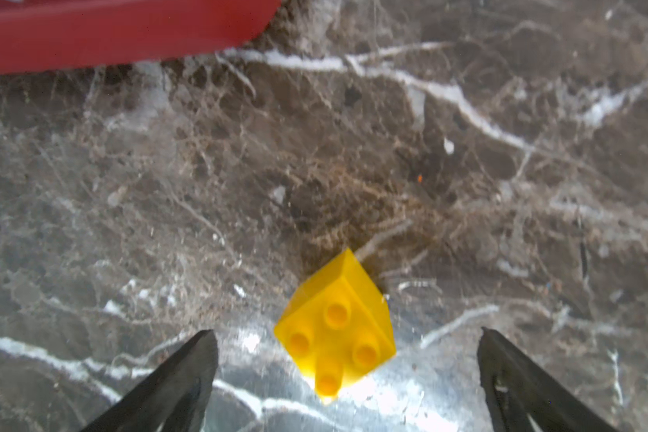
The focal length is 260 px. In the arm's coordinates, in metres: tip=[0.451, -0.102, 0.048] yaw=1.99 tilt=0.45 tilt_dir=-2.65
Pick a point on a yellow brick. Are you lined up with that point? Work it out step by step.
Yellow brick: pixel (332, 330)
Spot straight below the gripper: (346, 346)
Gap right in the image ≈ -0.004 m
Gap up in the image ≈ 0.008 m
Image right, in the arm's axes = (cos(yaw), sin(yaw)) = (cos(1.99), sin(1.99)) = (-0.407, 0.913)
Image up, in the arm's axes = (-sin(yaw), cos(yaw)) = (-0.913, -0.407)
Move = gap right × image right + gap up × image up = -0.004 × (-0.407, 0.913) + 0.008 × (-0.913, -0.407) = (-0.006, -0.007) m
Target = tip + move = (0.451, -0.102) + (-0.006, -0.007) = (0.445, -0.109) m
Length of the move = √((-0.006)² + (-0.007)²) = 0.009 m
Lined up (within 0.02 m)? 0.009 < 0.02, so yes
